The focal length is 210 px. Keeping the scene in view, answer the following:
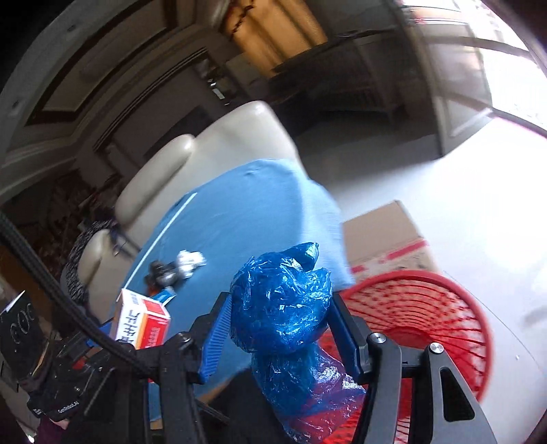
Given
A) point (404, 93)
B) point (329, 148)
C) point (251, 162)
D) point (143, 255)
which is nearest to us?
point (251, 162)

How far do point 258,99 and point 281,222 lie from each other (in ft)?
14.543

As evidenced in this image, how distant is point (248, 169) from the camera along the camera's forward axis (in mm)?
618

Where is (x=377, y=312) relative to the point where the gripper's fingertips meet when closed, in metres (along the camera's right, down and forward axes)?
(0.145, 0.067, 0.138)

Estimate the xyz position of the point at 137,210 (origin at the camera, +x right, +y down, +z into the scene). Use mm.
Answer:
(-637, -138, 802)

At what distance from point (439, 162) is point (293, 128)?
1874mm

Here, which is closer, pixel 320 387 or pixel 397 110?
pixel 320 387

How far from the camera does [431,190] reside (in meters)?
0.865

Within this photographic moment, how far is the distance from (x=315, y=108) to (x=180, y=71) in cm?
335.6

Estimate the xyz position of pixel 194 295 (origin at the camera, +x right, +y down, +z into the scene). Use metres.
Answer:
(-0.151, 0.099, 0.354)

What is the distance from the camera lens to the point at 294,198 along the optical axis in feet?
1.197

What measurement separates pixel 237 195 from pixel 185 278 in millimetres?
247

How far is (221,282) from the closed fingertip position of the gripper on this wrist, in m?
0.223

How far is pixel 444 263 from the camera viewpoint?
0.638 metres

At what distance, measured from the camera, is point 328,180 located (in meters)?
1.448

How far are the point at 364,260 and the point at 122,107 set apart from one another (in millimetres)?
5126

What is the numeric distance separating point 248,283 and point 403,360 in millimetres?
84

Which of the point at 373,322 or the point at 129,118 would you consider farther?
the point at 129,118

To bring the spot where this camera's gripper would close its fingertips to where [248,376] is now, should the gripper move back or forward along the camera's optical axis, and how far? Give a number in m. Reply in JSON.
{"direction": "forward", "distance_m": 0.072}

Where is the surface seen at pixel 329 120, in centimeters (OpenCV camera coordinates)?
(62.9, -146.1, 218.7)

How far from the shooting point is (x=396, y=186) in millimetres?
1034

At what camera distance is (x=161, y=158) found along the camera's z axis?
2.435ft

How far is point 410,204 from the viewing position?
912mm

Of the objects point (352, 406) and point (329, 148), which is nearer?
point (352, 406)

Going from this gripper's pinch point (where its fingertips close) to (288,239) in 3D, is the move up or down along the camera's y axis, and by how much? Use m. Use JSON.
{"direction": "up", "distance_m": 0.039}

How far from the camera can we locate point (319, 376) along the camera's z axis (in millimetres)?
99

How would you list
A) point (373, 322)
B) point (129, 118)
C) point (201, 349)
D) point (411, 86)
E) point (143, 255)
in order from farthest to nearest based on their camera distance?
point (129, 118), point (411, 86), point (143, 255), point (373, 322), point (201, 349)
